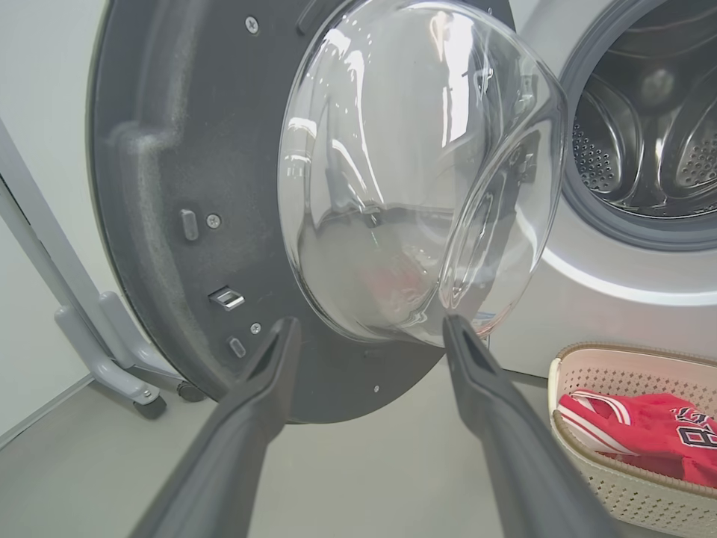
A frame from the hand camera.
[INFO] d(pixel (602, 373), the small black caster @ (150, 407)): 791mm
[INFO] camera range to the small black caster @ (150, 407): 711mm
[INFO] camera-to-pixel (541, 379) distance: 658mm
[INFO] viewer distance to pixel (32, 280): 718mm
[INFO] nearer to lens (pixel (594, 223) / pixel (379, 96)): Pixel (379, 96)
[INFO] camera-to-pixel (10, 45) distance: 582mm
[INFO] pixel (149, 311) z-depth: 201mm
